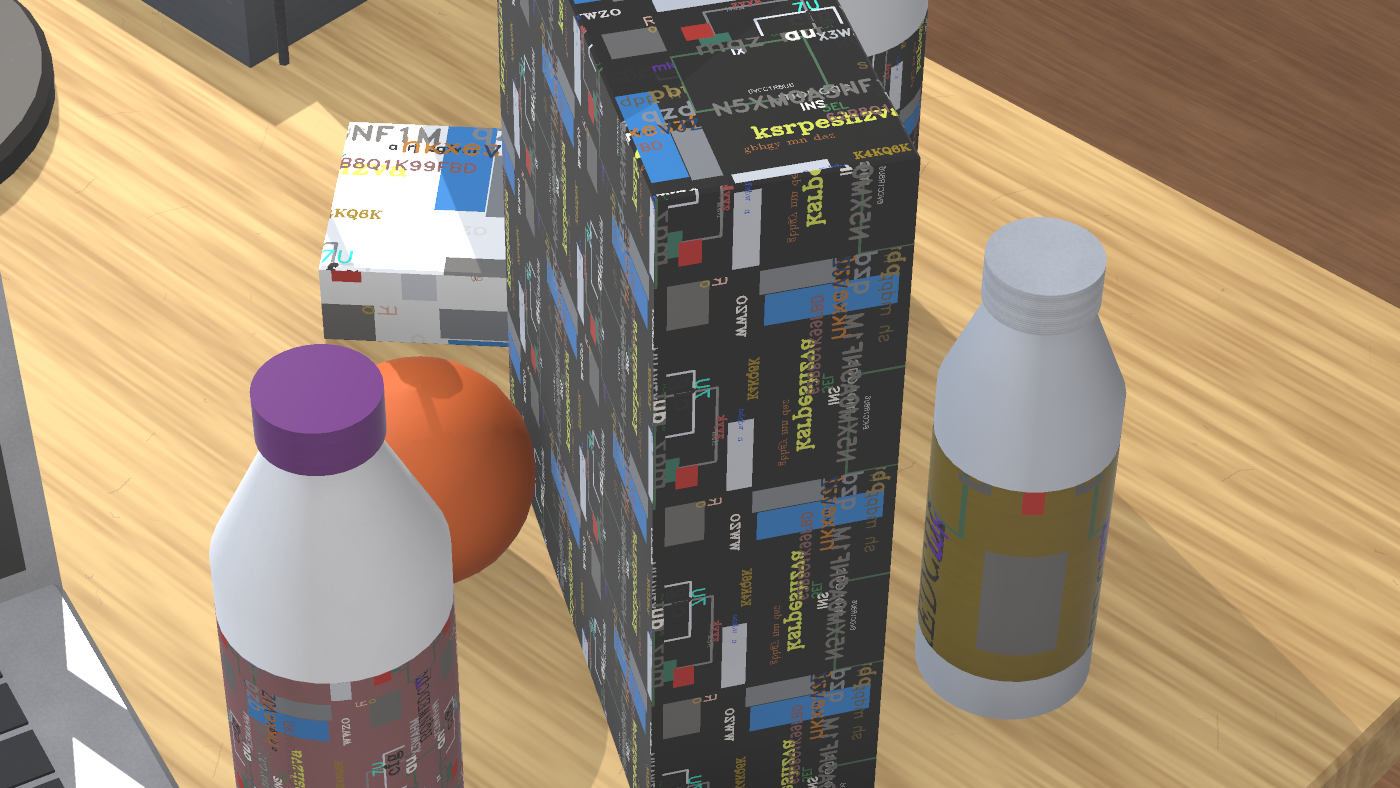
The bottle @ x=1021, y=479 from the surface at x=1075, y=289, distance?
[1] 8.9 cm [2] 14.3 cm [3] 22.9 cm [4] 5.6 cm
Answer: [4]
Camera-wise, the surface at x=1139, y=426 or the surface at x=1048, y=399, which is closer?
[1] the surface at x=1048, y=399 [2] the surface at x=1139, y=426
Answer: [1]
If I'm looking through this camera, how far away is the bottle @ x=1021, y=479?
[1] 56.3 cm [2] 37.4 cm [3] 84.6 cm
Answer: [3]
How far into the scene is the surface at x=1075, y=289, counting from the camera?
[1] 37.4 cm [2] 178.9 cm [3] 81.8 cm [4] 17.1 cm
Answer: [3]
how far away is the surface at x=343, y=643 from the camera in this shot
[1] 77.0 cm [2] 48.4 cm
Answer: [1]
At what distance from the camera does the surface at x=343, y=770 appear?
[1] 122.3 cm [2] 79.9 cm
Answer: [2]
